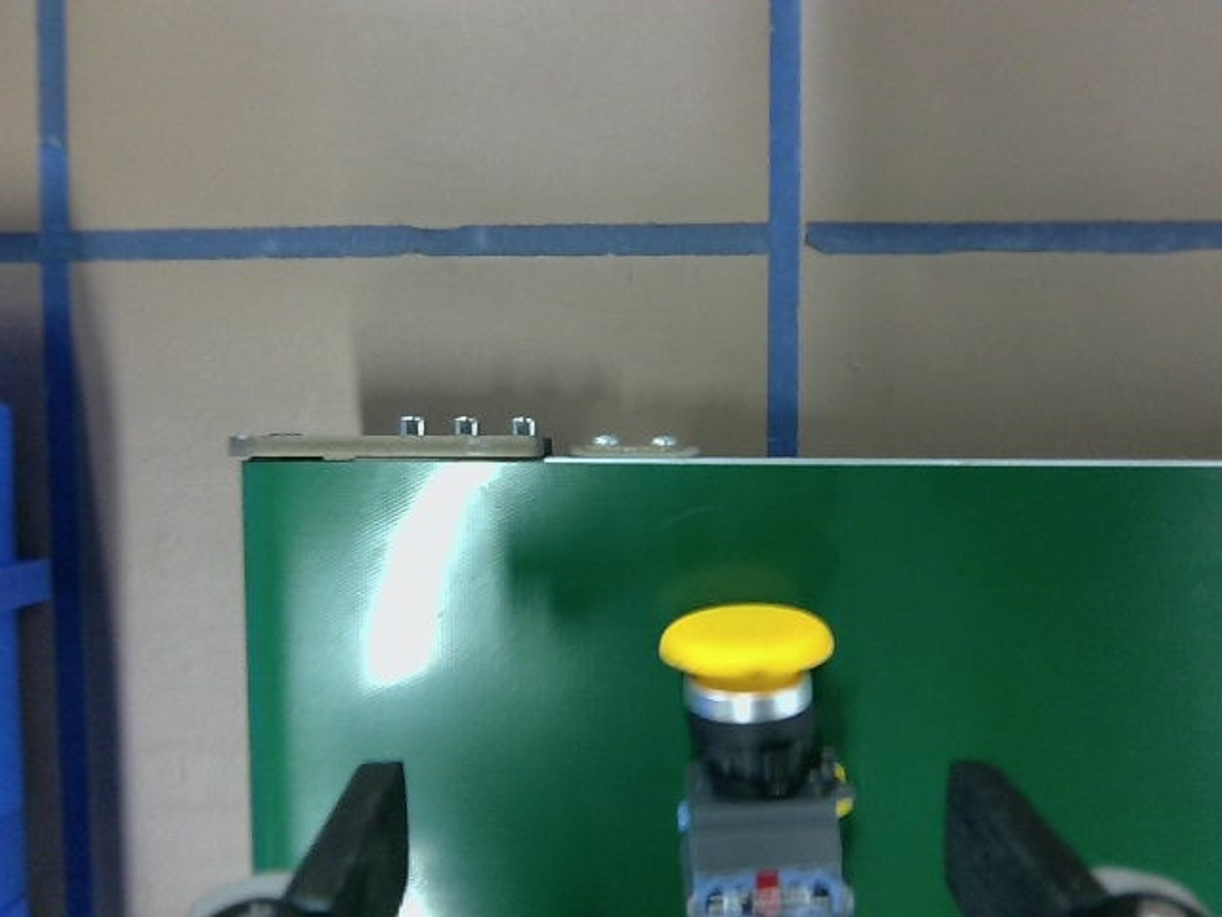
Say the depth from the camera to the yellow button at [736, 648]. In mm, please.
About 224 mm.
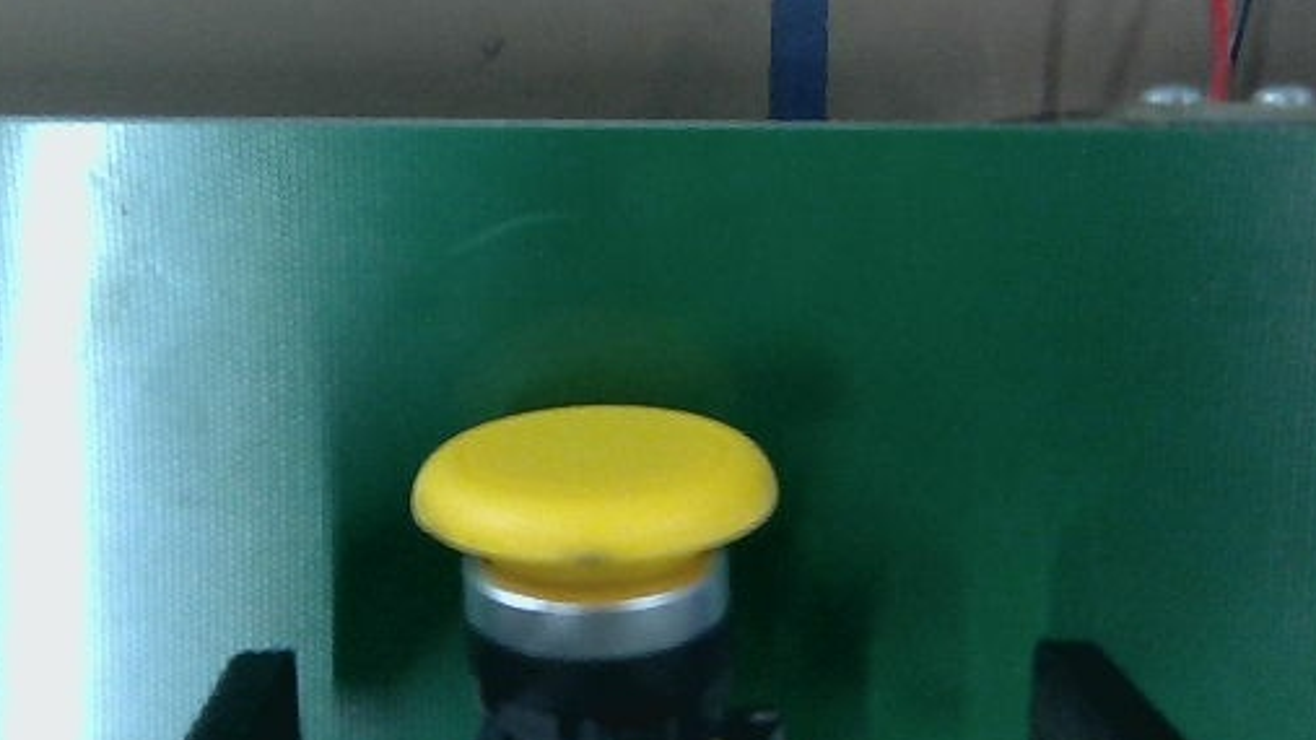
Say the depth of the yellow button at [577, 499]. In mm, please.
About 132 mm.
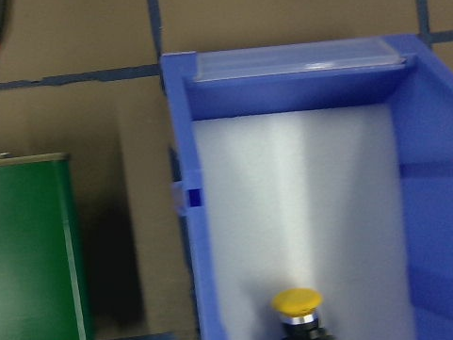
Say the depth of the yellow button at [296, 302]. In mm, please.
About 347 mm.
